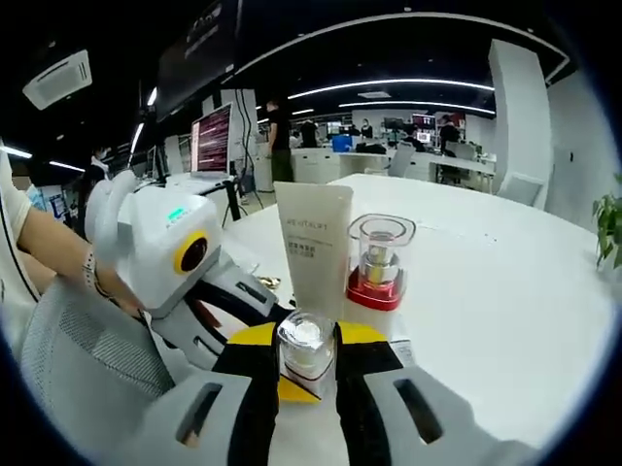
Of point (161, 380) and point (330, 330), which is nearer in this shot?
point (330, 330)

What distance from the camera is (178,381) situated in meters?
0.161

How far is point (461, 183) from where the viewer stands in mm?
2526

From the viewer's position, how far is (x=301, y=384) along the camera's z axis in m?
0.109

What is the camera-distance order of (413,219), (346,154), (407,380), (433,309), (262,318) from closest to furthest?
(407,380) → (262,318) → (433,309) → (413,219) → (346,154)

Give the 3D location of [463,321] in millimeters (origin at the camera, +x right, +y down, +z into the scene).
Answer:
(211, 120, 201)

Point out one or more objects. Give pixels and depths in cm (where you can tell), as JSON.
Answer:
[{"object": "small bottle", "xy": [306, 354], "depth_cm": 9.7}, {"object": "white table", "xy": [505, 291]}]

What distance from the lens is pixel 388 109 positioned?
170.31 inches

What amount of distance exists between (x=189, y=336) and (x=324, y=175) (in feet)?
9.176

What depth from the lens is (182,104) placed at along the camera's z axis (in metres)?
0.514

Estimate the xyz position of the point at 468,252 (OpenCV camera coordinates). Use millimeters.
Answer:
(341, 41, 337)

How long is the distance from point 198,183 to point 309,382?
2.192 ft

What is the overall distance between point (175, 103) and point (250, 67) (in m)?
3.831

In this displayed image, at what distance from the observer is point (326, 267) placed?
141mm

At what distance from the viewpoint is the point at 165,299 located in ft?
0.300

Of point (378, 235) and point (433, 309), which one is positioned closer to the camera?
point (378, 235)

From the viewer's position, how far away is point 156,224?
3.02 inches

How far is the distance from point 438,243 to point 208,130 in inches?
30.68
